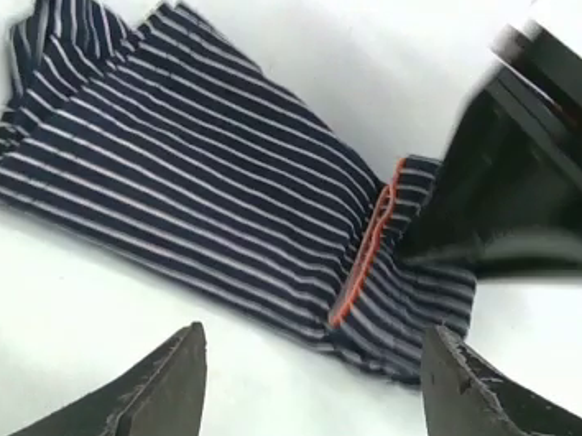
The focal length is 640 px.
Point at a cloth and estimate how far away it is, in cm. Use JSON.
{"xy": [143, 139], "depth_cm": 25.1}
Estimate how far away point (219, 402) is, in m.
0.242
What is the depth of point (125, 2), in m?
0.283
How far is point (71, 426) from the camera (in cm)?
8.9
